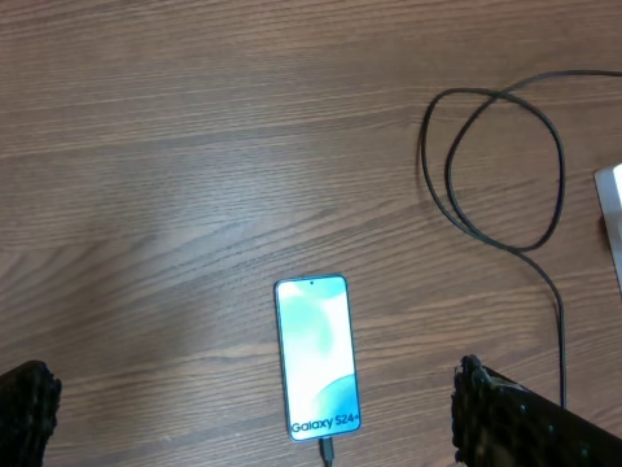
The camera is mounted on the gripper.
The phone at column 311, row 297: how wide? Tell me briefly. Roughly 7.5 cm.
